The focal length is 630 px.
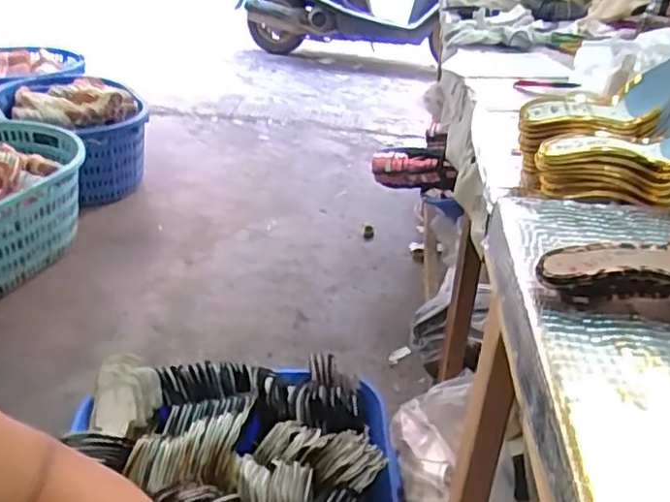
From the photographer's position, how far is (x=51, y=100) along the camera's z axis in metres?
2.16

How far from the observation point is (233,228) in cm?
216.3

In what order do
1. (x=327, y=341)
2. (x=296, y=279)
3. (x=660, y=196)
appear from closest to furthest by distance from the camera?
(x=660, y=196) → (x=327, y=341) → (x=296, y=279)

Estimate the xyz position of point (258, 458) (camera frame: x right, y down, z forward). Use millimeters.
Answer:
(-130, 355, 1082)

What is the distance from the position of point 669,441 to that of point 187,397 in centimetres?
93.5

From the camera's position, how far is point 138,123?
209.0 cm

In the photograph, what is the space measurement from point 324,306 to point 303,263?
0.639 ft

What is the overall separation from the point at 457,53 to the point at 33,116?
4.435 feet

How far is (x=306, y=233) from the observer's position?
6.956ft

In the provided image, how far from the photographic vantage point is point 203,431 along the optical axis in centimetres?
109.5

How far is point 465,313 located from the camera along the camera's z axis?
1.15m

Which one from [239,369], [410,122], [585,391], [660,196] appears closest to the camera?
[585,391]

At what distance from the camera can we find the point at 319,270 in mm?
1865

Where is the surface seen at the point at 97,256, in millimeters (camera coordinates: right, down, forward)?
(-719, 16, 1957)

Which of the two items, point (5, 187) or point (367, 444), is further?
point (5, 187)

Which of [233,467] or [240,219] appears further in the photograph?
[240,219]

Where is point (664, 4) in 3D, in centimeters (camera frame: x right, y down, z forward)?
(63.8, -47.8, 117.3)

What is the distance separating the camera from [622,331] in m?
0.54

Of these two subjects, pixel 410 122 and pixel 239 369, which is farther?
pixel 410 122

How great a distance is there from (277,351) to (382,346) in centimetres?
26.5

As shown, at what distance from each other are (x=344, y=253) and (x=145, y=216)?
67.5 cm

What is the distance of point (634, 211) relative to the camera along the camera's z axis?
0.74 meters

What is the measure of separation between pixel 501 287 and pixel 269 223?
1523 millimetres
